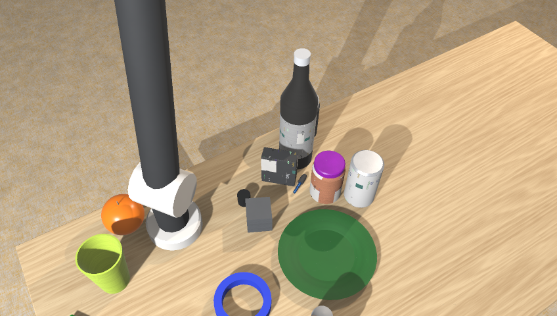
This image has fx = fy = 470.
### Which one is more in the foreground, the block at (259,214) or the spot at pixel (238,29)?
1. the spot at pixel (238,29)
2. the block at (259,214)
2

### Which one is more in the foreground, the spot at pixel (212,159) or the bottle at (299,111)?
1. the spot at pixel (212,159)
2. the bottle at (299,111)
2

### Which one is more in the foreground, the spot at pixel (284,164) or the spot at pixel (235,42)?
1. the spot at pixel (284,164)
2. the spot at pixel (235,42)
1

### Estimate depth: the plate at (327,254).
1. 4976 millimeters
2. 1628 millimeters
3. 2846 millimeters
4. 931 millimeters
4

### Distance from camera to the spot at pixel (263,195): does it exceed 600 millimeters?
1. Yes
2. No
1

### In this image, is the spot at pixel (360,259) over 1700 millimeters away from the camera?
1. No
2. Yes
1

